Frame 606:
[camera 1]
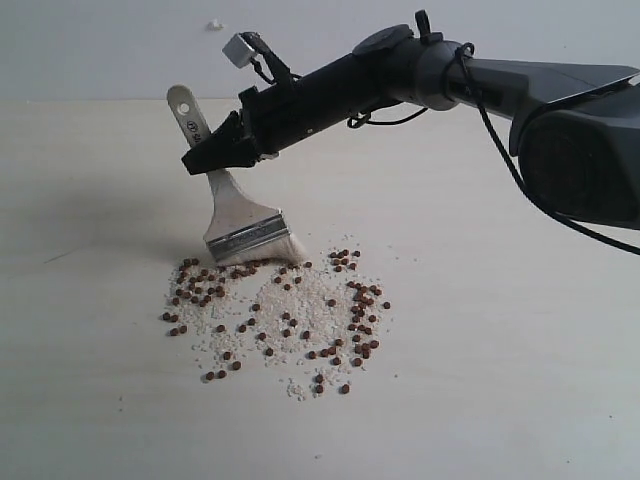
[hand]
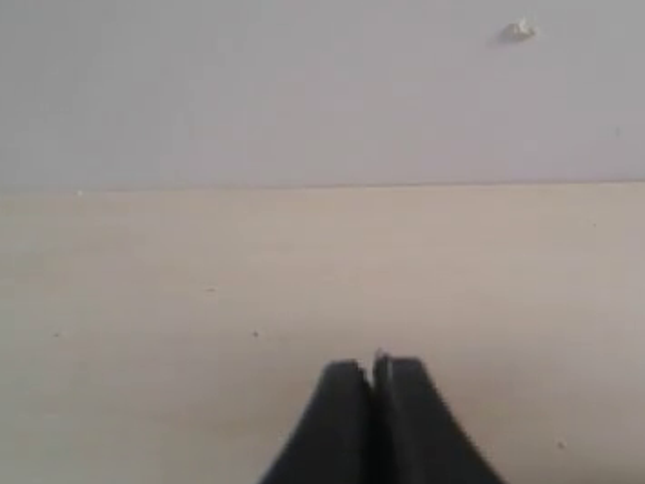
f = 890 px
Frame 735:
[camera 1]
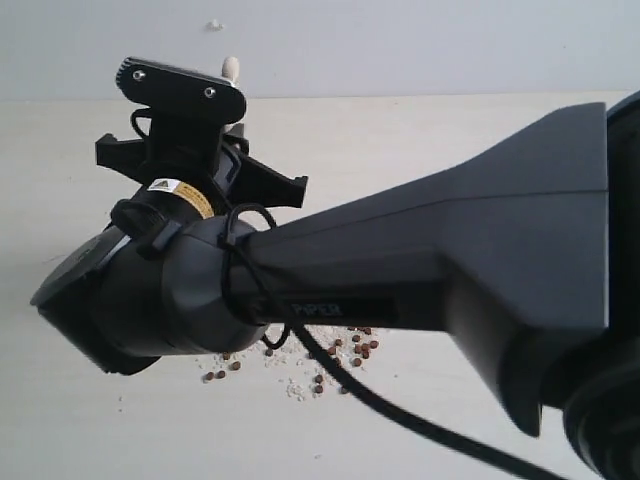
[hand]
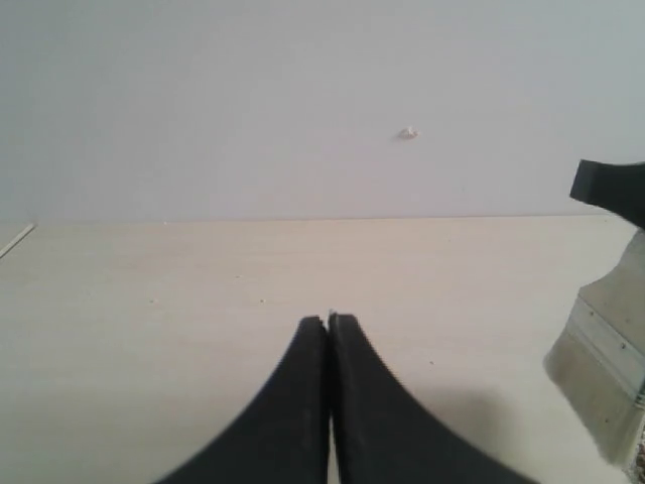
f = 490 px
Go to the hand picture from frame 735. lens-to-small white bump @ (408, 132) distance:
25.6 inches
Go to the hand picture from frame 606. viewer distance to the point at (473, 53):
25.5 inches
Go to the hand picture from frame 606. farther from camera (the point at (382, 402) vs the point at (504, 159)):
the point at (504, 159)
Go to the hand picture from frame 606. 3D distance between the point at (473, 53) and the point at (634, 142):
6.0 inches
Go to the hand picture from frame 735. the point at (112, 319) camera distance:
19.8 inches
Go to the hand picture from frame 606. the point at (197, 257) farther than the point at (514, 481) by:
8.0 inches
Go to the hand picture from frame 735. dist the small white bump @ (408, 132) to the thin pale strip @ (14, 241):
21.4 inches
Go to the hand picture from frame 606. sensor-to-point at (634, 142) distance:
27.1 inches
